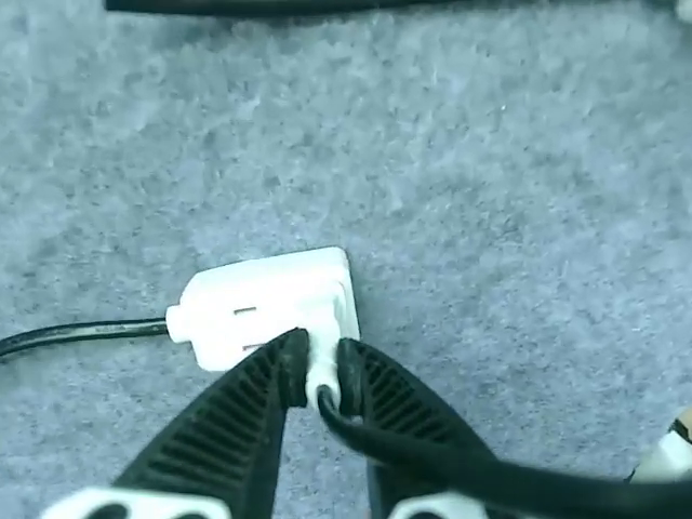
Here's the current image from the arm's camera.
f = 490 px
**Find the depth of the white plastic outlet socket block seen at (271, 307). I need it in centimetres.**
13.4 centimetres

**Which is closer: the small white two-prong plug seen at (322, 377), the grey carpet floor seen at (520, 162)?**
The small white two-prong plug

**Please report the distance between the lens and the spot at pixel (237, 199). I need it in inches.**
5.5 inches

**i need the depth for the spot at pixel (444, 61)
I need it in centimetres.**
12.7 centimetres

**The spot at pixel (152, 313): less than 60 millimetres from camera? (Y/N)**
N

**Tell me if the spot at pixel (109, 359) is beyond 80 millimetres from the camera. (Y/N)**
Y

